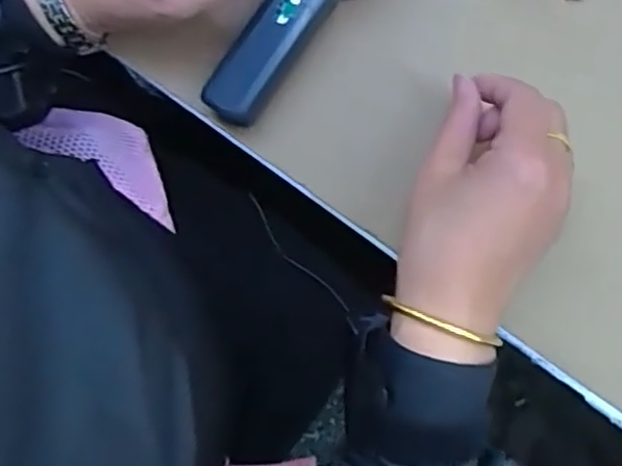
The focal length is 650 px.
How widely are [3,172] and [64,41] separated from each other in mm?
141

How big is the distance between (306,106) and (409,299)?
0.188 meters

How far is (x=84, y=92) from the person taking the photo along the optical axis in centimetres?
57.2

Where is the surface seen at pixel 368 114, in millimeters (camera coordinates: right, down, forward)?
(41, -83, 448)

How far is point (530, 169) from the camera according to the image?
295mm

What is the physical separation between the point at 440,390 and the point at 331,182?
0.614 ft

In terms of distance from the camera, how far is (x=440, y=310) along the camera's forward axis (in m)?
0.308

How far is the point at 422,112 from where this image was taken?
1.438 feet

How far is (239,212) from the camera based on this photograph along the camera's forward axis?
1.915 feet

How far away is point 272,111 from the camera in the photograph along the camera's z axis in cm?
45.5

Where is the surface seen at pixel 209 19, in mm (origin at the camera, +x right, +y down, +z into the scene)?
(-63, -138, 421)

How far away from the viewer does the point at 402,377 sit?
323 mm

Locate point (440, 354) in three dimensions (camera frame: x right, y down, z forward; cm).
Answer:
(6.1, 5.5, 30.7)

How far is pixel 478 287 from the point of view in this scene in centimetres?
30.2

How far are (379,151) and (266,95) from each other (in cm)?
9.1

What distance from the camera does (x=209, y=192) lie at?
0.586 metres
